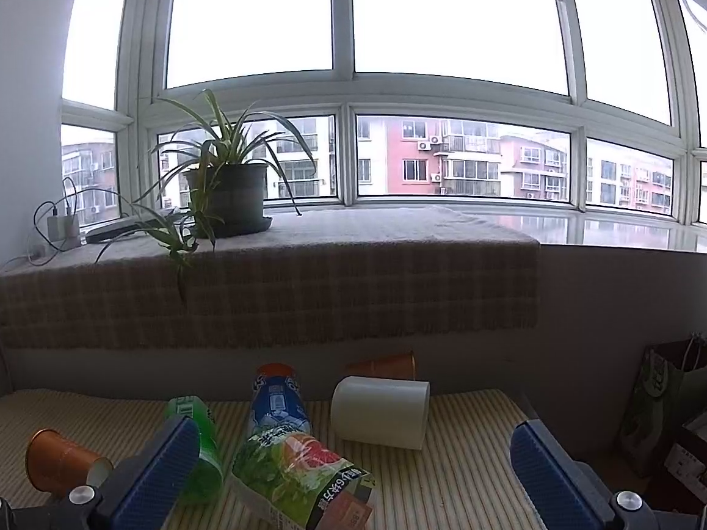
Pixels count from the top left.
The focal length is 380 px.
How far off is the fruit-print cup at pixel (304, 483) from the white cup at pixel (380, 411)?
A) 30 centimetres
B) 65 centimetres
C) 14 centimetres
C

Could you tell me how long the white cup at pixel (380, 411) is in the real world?
A) 10 centimetres
B) 17 centimetres
A

Between the fruit-print cup at pixel (304, 483) and the white cup at pixel (380, 411), which is nearer the lens?
A) the fruit-print cup
B) the white cup
A

